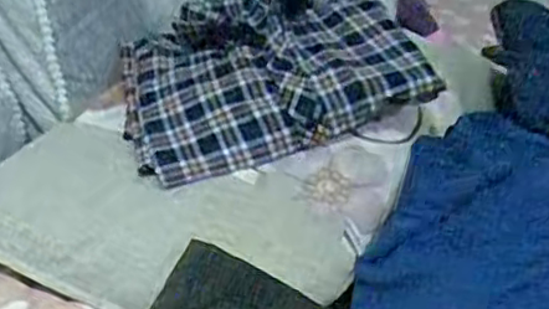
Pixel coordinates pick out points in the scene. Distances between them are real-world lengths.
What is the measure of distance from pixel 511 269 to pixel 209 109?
11.87 inches

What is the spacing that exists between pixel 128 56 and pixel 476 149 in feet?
1.251

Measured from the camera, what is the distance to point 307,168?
2.253 feet

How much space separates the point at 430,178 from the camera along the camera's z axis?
69.3 cm

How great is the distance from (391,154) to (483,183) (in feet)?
0.287

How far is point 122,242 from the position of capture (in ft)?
2.134

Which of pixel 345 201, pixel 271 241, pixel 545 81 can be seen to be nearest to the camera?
pixel 271 241

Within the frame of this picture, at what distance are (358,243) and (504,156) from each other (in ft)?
0.529

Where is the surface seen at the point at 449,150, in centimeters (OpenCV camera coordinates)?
(16.1, -0.3, 70.8)

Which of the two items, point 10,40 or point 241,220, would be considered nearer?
point 241,220

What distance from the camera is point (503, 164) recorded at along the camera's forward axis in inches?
27.52

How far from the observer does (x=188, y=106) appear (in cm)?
71.6

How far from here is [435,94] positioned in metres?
0.715

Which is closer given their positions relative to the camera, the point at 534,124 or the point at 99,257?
the point at 99,257

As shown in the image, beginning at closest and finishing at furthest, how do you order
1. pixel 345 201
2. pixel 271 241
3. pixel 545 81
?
pixel 271 241, pixel 345 201, pixel 545 81

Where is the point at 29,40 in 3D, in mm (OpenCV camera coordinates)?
(-257, -120, 786)

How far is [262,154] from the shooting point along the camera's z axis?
686 millimetres

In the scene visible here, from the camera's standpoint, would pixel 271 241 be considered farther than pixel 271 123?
No

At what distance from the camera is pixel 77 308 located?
637mm

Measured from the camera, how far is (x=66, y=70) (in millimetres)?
796

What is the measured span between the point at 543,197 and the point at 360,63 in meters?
0.211

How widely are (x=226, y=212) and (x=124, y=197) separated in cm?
10.0

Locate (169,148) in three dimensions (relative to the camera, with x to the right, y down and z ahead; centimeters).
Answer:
(-9.7, -0.6, 69.3)
